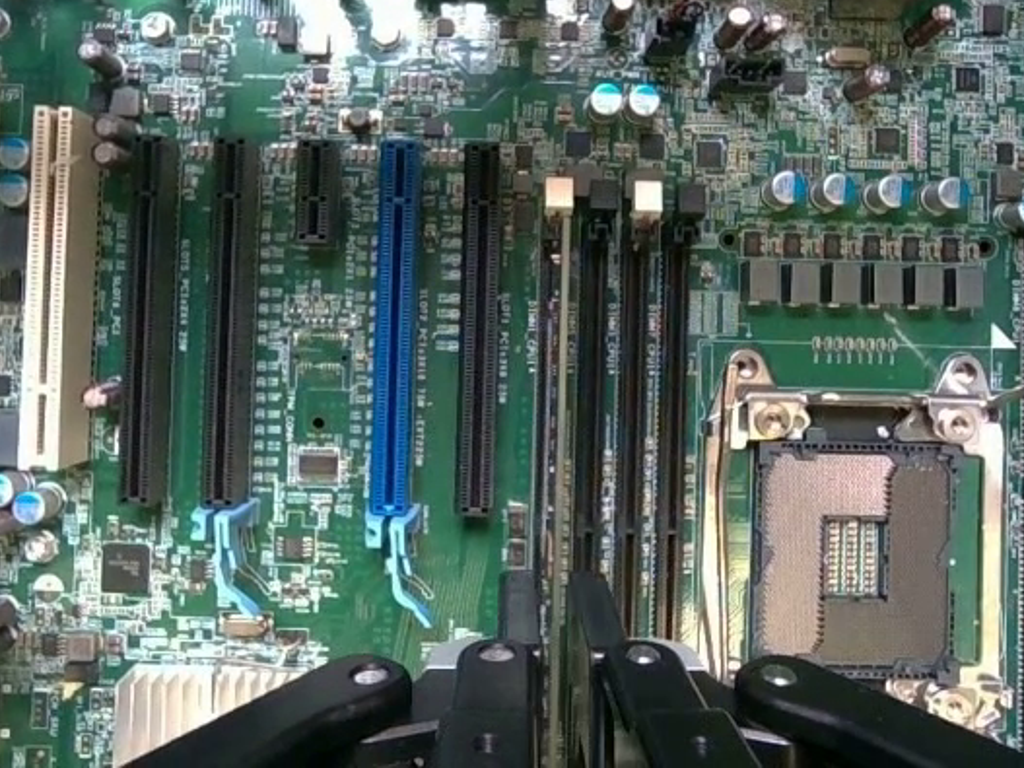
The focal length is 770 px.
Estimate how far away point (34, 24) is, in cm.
19.4
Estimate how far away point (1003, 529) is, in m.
0.192
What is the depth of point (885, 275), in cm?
18.9
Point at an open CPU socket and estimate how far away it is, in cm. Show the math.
Location: (848, 555)
Endpoints: (700, 536), (1003, 544)
Size in pixels = √((1003 - 700)² + (544 - 536)²) = 303 px
True size ≈ 7.8 cm
Depth = focal length × true size / size in pixels = 770 × 7.8 / 303 = 19.8 cm
